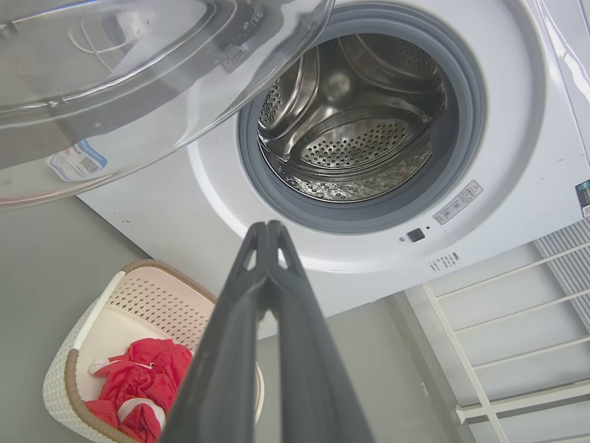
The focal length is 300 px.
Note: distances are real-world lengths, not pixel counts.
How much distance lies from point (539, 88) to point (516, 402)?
5.849 ft

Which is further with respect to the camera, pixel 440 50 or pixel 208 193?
pixel 208 193

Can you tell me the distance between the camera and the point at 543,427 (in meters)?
1.506

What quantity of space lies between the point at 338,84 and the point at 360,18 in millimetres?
412

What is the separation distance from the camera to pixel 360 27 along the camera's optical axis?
36.1 cm

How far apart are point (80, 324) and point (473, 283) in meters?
1.959

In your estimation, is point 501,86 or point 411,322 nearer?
point 501,86

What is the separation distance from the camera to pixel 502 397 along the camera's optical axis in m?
1.611

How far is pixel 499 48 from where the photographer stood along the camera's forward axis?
0.359 metres

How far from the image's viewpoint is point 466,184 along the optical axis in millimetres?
472

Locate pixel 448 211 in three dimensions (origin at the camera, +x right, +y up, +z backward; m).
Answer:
(0.246, 0.017, -0.504)

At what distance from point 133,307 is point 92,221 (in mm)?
193

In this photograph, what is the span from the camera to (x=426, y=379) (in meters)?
1.693

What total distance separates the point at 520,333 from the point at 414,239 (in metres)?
1.536

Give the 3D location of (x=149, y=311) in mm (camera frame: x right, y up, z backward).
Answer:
(-270, -168, -547)

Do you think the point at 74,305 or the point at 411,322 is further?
the point at 411,322

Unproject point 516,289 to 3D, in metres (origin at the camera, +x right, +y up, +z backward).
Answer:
(1.187, -0.365, -1.691)

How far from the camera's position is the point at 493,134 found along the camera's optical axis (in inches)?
16.64

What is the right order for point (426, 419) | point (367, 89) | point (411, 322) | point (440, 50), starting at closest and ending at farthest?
point (440, 50) < point (367, 89) < point (426, 419) < point (411, 322)

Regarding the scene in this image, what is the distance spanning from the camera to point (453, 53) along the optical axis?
36.7 cm

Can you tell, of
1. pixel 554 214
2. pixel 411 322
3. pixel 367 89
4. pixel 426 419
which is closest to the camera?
pixel 554 214

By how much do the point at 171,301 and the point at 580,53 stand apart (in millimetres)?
679

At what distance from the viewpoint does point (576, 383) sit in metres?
1.443
